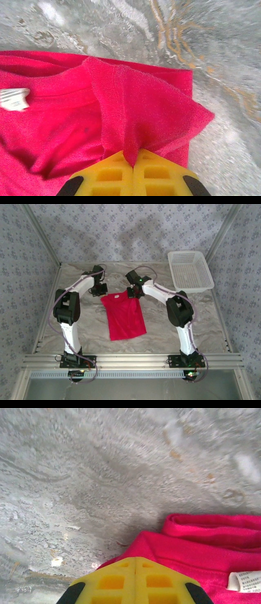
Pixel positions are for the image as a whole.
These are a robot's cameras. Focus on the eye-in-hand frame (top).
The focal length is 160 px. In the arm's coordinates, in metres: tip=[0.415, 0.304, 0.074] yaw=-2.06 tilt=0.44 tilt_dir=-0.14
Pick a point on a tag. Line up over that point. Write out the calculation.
Tag: at (14, 99)
Where the gripper would land: (142, 134)
Error right in the picture ≈ -0.097 m
Error up in the picture ≈ 0.036 m
Picture right, in the arm's axes = (cos(yaw), sin(yaw)) = (cos(-2.06), sin(-2.06)) = (-0.470, -0.883)
Picture up, in the arm's axes = (-sin(yaw), cos(yaw)) = (0.883, -0.470)
Move = error right · picture right + error up · picture up = -0.097 · (-0.470, -0.883) + 0.036 · (0.883, -0.470) = (0.077, 0.069) m
Goal = tip + move = (0.415, 0.304) + (0.077, 0.069) = (0.492, 0.373) m
Length of the move = √(0.077² + 0.069²) = 0.103 m
Lined up before moving (within 0.02 m)? 0.103 ≥ 0.02, so no
